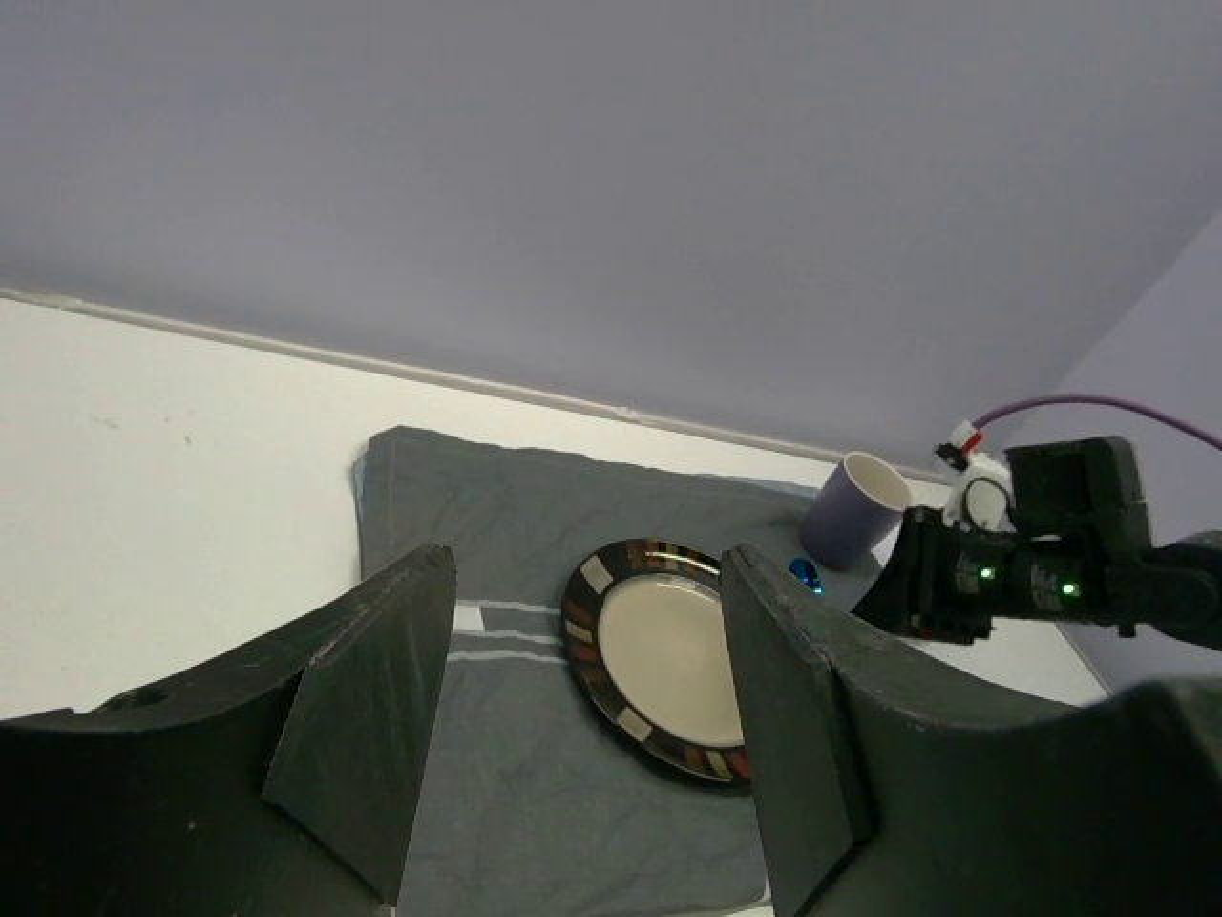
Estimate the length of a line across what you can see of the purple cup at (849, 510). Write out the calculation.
True size ≈ 7.5 cm
Edges: (822, 490), (883, 535)
Size in the image = sqrt((883 - 822)^2 + (535 - 490)^2) = 76 px
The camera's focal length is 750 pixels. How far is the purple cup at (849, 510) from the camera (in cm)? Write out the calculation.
Depth = focal length * true size / size in the image = 750 * 7.5 / 76 = 74.0 cm
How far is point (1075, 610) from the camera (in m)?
0.46
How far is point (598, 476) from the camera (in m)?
0.72
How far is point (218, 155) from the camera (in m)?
0.60
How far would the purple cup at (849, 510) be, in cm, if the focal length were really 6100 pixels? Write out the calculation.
Depth = focal length * true size / size in the image = 6100 * 7.5 / 76 = 602.0 cm
